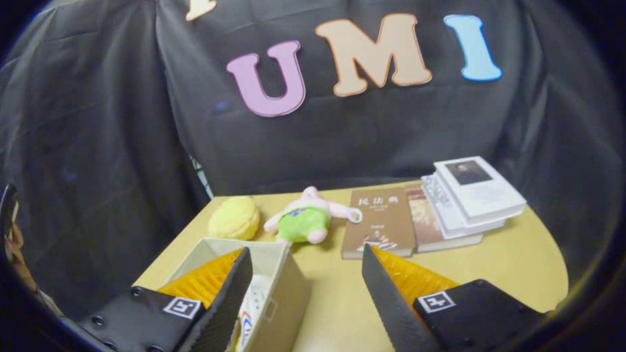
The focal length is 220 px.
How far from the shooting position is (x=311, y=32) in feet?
2.031

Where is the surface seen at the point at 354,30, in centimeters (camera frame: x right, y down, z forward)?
(14.5, -56.4, 58.5)

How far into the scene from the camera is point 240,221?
59.6 cm

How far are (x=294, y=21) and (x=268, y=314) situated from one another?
92.9cm

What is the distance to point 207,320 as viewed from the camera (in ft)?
0.207

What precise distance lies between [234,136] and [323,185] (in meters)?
0.446

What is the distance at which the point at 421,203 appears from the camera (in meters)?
0.559

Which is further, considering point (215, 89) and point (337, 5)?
point (215, 89)

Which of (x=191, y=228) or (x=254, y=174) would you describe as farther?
(x=254, y=174)

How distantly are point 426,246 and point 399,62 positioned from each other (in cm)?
65.0

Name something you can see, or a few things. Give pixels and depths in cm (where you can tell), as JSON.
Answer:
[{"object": "yellow plush", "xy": [234, 217], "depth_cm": 60.1}, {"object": "pink-and-green toy", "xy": [306, 217], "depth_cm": 52.3}, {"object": "tan table", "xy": [336, 326], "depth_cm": 32.5}, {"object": "box", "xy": [283, 313], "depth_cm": 28.2}, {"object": "shoe", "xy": [250, 313]}]

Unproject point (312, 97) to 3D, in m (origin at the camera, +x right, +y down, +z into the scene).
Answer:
(0.000, -0.324, 0.745)

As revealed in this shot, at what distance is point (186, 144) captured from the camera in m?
0.906

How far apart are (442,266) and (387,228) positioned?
18.1 cm

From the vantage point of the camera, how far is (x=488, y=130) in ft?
2.066

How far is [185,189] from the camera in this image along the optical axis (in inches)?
35.94

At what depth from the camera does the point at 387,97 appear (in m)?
0.688

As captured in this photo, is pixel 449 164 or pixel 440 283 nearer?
pixel 440 283
